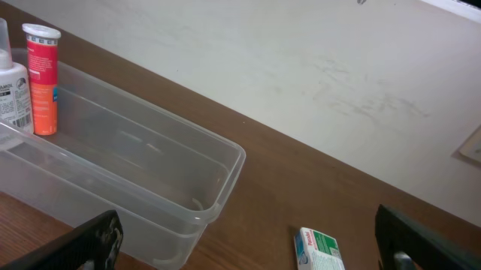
How far above or below the gripper's pointing line does the white cap at <37, 30> sit in the in-hand camera?
0.065 m up
Exercise: find the lateral displacement from the fingertips to the white bottle.
0.253 m left
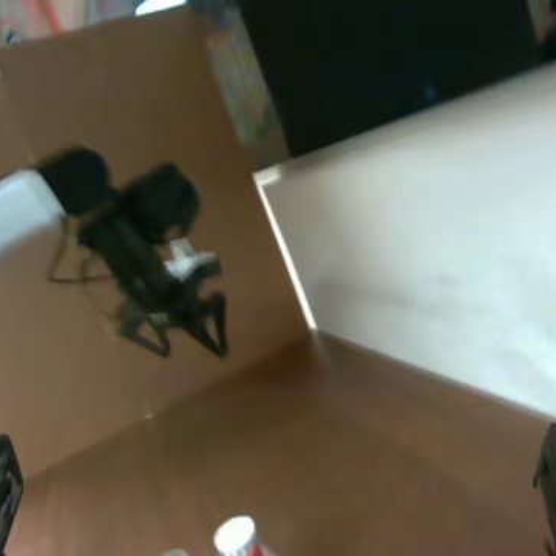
How far above or below the gripper's pointing line does the white cap at <240, 533> sit in the in-hand camera?
0.282 m down
Exercise: find the lateral displacement from the fingertips to the white cap at <240, 533>.
0.021 m left
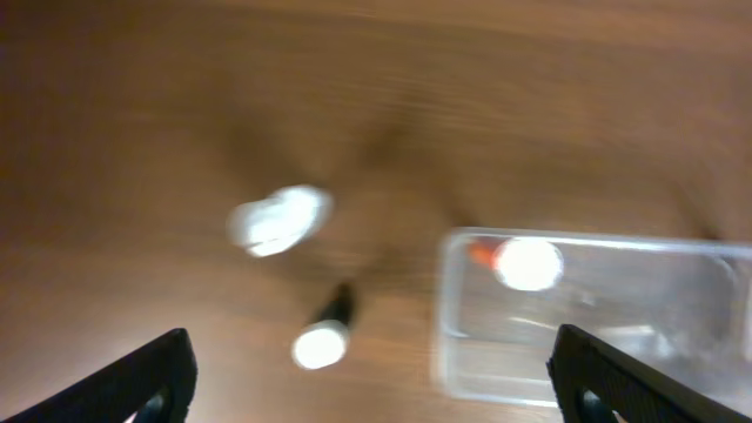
Exercise: find the lateral displacement from the fingertips to the white cap at <320, 346>.
0.042 m left
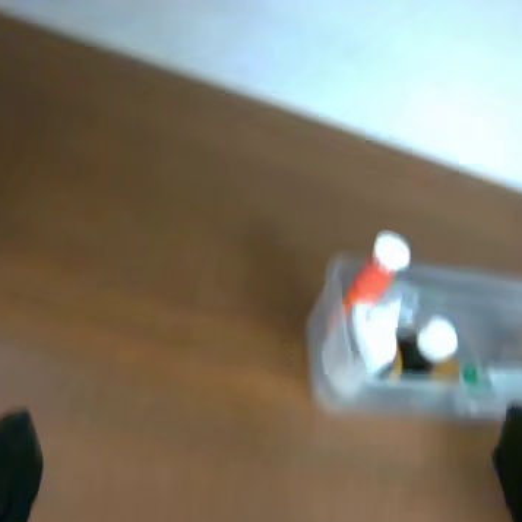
Exercise: find the lateral displacement from the fingertips to the white cap at <391, 249>.
0.107 m right
